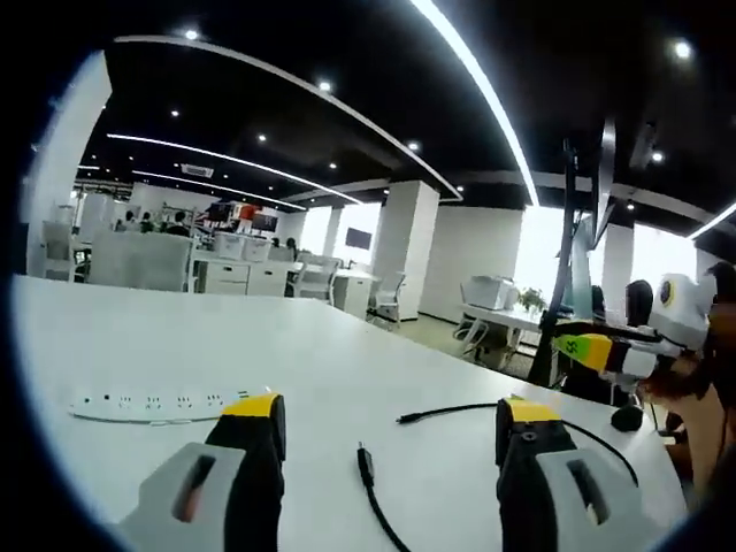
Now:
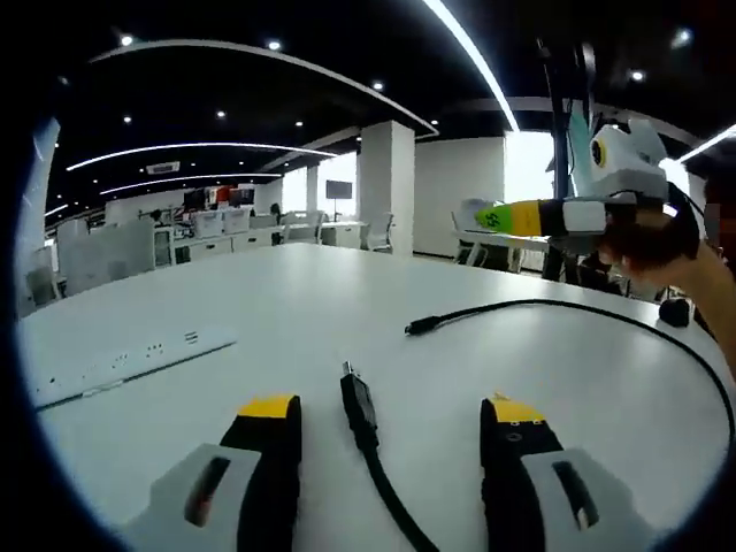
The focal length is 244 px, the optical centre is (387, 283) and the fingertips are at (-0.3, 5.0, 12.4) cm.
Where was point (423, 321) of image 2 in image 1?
[412, 414]
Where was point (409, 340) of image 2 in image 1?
[399, 426]
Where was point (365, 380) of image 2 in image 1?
[369, 452]
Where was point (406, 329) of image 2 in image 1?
[397, 420]
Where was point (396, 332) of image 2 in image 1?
[388, 418]
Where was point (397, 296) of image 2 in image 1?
[395, 381]
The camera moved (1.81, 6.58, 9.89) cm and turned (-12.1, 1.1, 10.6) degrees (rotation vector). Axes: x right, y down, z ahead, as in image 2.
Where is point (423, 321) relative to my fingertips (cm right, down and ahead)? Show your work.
Same point in image 1: (412, 414)
Lens distortion: too large to triangulate
Depth ≈ 21.0 cm
Right of the camera = (x - centre x) * depth / focal length = (423 - 387) * 21.0 / 244 = 3.1 cm
Down from the camera = (y - centre y) * depth / focal length = (321 - 283) * 21.0 / 244 = 3.3 cm
From the fingertips = (right, down, depth) - fingertips = (3.1, 3.3, 21.0) - (-0.3, 5.0, 12.4) = (3.4, -1.7, 8.6) cm
Between the fingers? no
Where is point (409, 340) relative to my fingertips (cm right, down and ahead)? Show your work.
Same point in image 1: (399, 426)
Lens distortion: too large to triangulate
Depth ≈ 19.8 cm
Right of the camera ≈ 1.9 cm
Down from the camera ≈ 4.8 cm
From the fingertips = (right, down, depth) - fingertips = (1.9, 4.8, 19.8) - (-0.3, 5.0, 12.4) = (2.2, -0.2, 7.4) cm
Between the fingers? no
